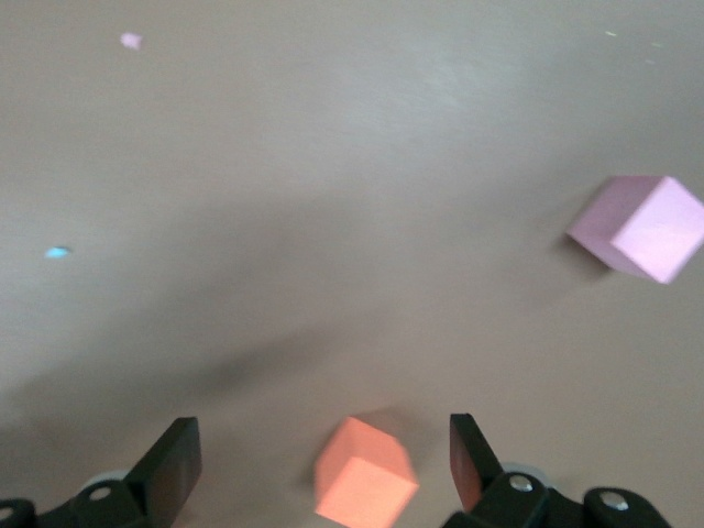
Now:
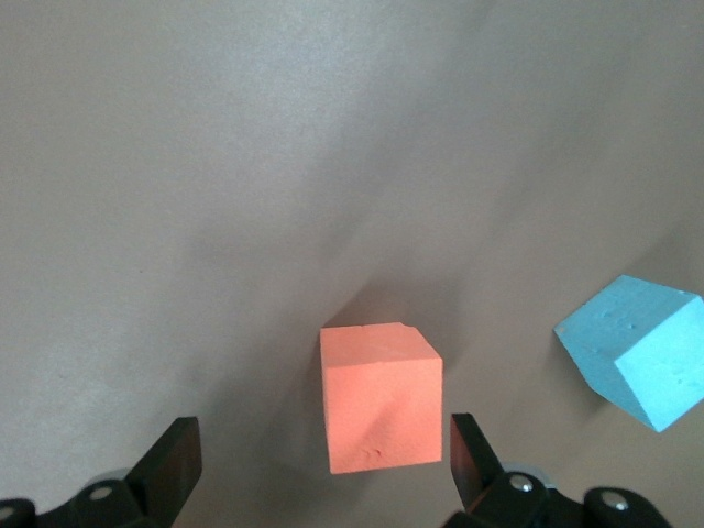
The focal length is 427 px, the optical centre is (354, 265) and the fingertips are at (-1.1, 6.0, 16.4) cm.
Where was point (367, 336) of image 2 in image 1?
[375, 438]
